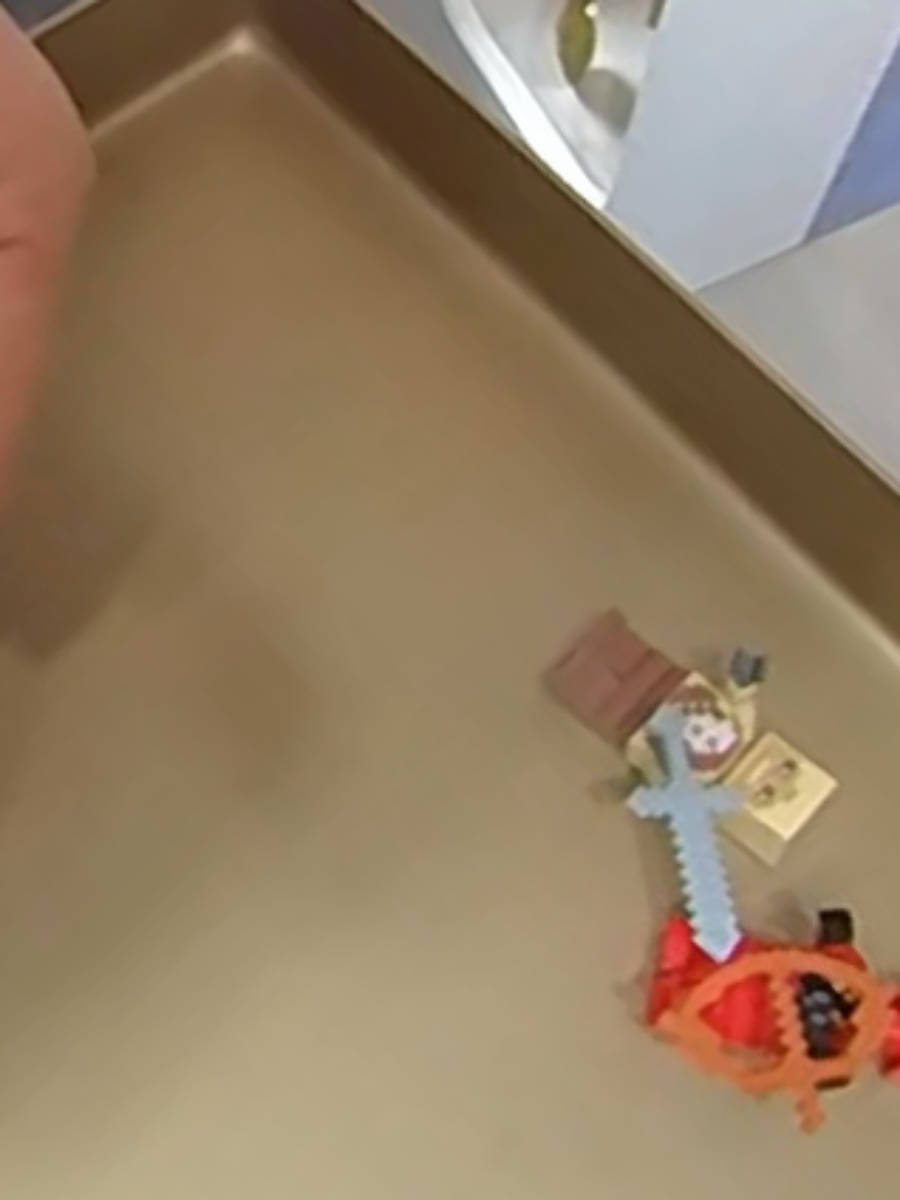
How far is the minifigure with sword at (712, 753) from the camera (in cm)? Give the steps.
Endpoints: (569, 644), (742, 937)
Real size ≈ 4.9 cm
Apparent size = √((742 − 569)² + (937 − 644)²) = 340 px
Focal length ≈ 1640 px
Distance from the camera = focal length × real size / apparent size = 1640 × 4.9 / 340 = 23.6 cm
